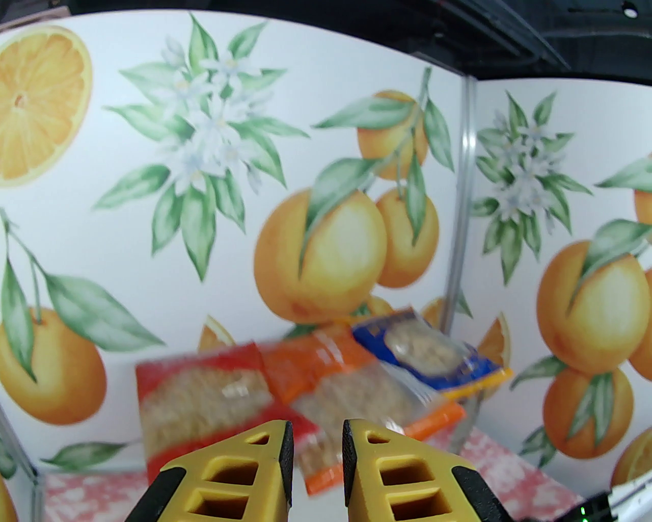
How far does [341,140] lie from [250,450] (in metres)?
0.655

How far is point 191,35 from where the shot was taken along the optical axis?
464 mm

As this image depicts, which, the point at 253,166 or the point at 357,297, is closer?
the point at 253,166

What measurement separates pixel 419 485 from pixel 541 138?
82.7cm

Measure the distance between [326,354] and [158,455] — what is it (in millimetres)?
239

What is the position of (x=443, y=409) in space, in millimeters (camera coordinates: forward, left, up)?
(335, -140, -161)

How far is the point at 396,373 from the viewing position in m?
0.400

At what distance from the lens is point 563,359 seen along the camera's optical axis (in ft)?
2.016

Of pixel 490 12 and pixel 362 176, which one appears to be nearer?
pixel 362 176

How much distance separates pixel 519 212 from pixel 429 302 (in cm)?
34.6

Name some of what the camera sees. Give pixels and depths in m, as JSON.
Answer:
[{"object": "red bag", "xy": [204, 397], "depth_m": 0.329}]

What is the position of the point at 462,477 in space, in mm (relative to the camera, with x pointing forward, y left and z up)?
(56, -31, -45)

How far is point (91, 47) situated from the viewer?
38.5 centimetres

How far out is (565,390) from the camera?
599 millimetres

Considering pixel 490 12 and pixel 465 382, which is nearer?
pixel 465 382

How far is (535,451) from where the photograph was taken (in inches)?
25.60

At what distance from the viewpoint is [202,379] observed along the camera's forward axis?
0.357 m

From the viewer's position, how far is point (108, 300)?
523 mm
